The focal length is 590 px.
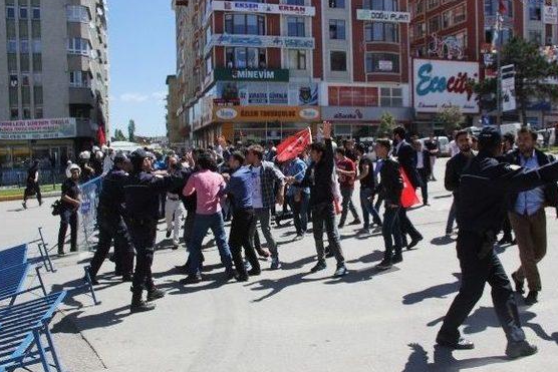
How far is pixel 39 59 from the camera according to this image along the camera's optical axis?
4666 cm

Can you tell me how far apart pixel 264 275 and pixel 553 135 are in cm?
3688

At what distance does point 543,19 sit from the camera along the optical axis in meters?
60.5

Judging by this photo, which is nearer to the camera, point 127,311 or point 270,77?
point 127,311

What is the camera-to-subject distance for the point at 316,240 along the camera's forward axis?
329 inches

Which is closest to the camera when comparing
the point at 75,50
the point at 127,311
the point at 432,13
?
the point at 127,311

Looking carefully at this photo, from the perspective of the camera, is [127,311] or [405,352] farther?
[127,311]

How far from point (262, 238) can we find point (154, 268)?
309cm

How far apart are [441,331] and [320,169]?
3.58m

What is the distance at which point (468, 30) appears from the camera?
57666 millimetres

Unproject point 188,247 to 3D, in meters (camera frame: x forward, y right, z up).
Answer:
(9.28, -1.43, -0.97)

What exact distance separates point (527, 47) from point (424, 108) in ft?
33.7

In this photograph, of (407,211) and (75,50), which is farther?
(75,50)

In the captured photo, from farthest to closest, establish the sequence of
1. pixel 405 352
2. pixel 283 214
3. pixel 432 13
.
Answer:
pixel 432 13 → pixel 283 214 → pixel 405 352

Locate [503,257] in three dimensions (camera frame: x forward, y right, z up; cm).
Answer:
(846, 327, -104)

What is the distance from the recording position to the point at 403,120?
5440cm

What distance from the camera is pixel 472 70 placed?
56.7 m

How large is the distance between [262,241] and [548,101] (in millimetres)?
55547

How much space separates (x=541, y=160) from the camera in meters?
6.58

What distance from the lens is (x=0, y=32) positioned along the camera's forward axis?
45.7 meters

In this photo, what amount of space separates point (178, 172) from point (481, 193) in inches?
194

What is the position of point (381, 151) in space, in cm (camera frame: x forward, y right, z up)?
(866, 153, 51)

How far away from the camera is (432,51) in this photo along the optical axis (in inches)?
2406
